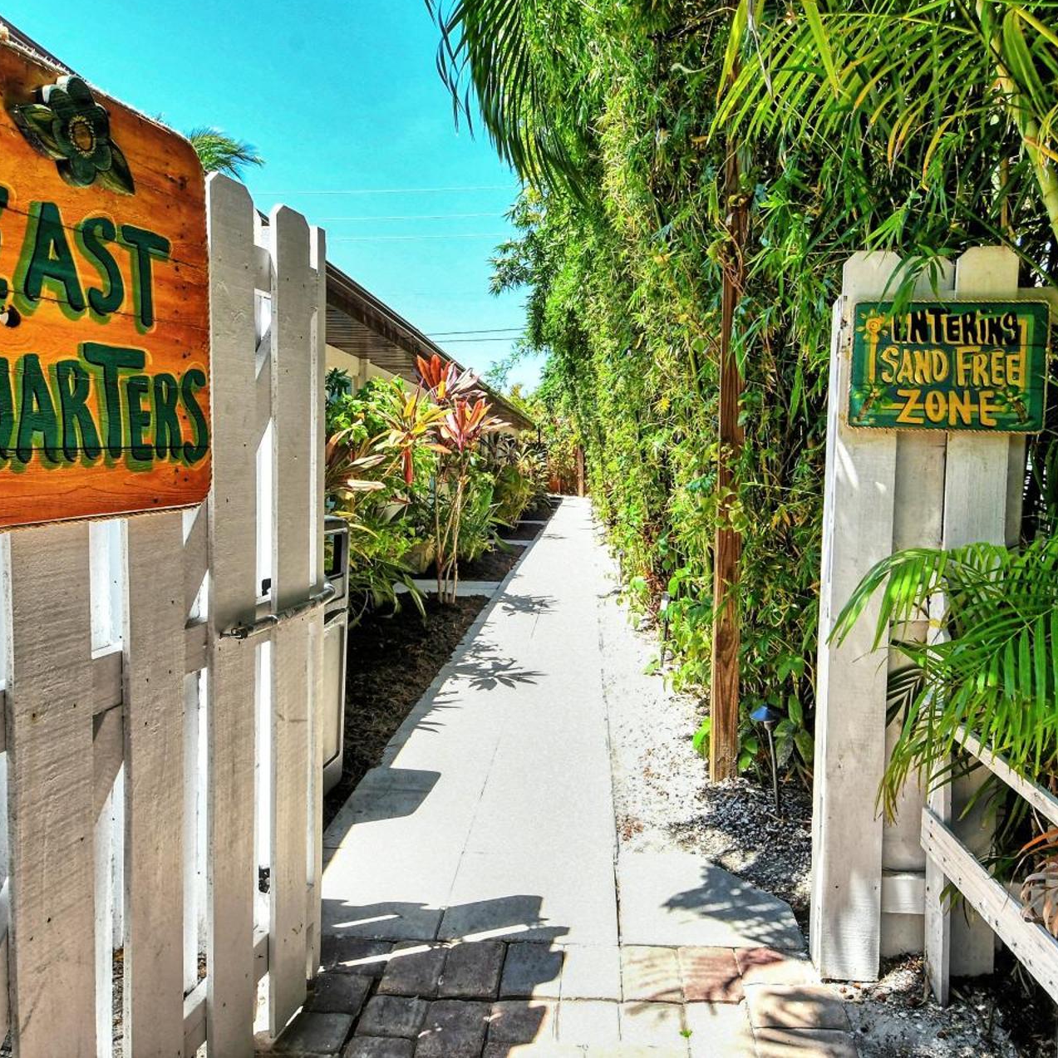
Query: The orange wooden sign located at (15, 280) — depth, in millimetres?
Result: 1191 mm.
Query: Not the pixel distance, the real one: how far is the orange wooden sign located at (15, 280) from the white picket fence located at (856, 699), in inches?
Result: 76.7 in.
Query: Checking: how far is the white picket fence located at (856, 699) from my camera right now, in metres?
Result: 2.120 m.
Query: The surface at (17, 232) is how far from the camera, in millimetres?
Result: 1192 mm.
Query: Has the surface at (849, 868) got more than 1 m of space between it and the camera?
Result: Yes.
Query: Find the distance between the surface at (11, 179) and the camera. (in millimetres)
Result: 1187 mm.
